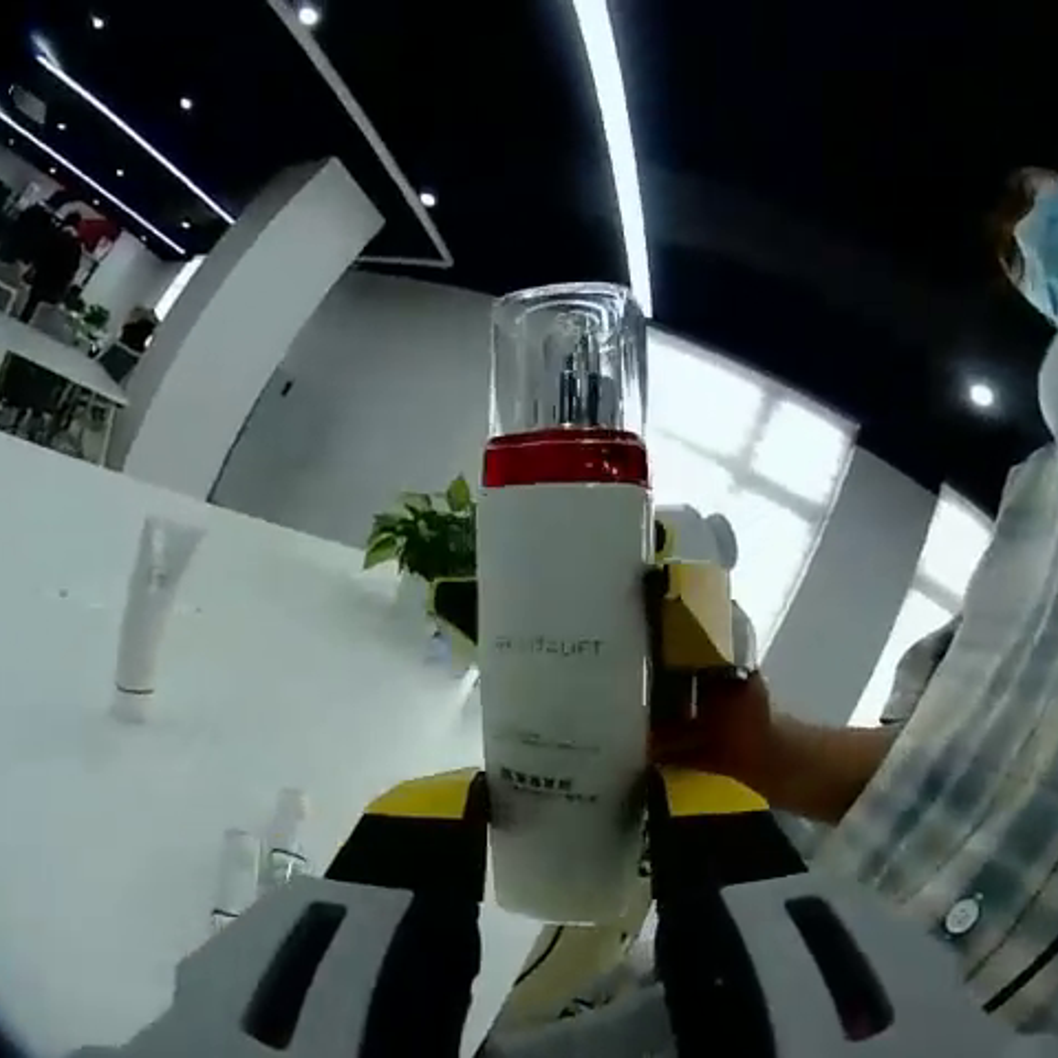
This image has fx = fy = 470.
Q: Let's figure out how wide the white bottle at column 567, row 505 is.
a: 1.4 in
b: 2.9 in
c: 0.3 in
d: 0.7 in
A: a
Q: Tell me the distance between the white bottle at column 567, row 505 and the white tube at column 166, row 541.
a: 7.9 in
b: 22.6 in
c: 13.3 in
A: c
Q: farther from camera: the white bottle at column 567, row 505 or the white tube at column 166, row 541?
a: the white tube
b: the white bottle
A: a
